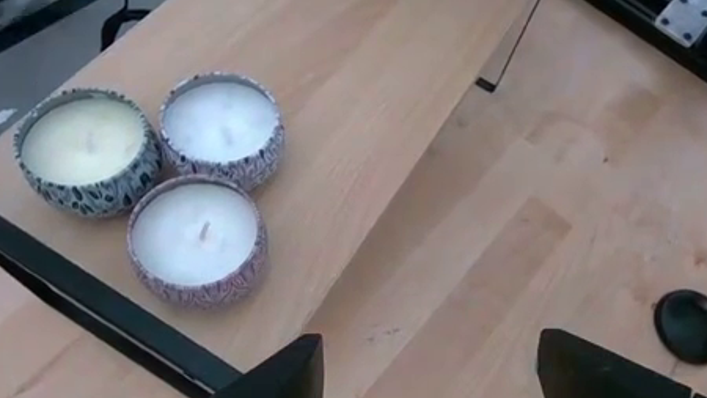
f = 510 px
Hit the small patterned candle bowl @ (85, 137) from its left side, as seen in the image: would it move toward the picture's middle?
yes
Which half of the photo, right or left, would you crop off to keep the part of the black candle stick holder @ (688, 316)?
left
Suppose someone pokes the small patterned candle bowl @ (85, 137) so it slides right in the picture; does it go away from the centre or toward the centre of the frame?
toward the centre
